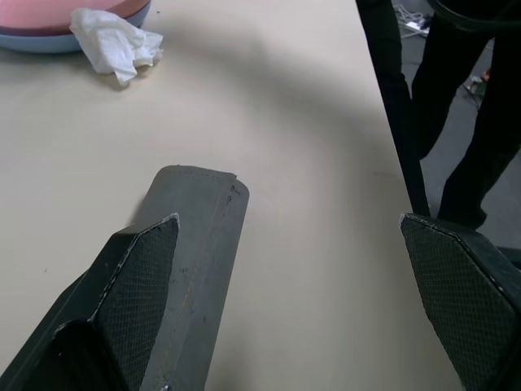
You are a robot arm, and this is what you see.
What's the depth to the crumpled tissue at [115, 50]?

0.281 metres.

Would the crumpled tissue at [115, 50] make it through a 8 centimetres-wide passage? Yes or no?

Yes.

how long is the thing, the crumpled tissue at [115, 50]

0.076 metres.

